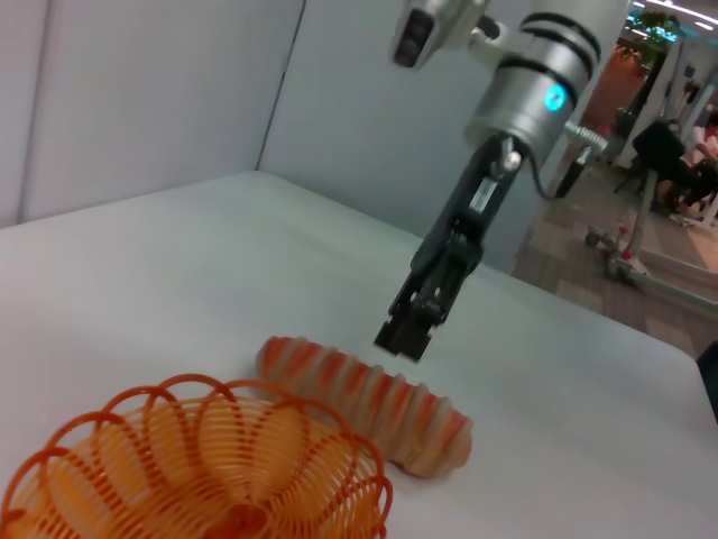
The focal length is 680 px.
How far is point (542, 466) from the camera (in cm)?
44.2
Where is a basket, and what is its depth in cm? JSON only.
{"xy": [203, 473], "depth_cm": 31.9}
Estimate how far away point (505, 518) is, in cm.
38.3
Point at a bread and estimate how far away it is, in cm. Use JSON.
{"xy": [370, 398], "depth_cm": 38.9}
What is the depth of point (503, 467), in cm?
42.7
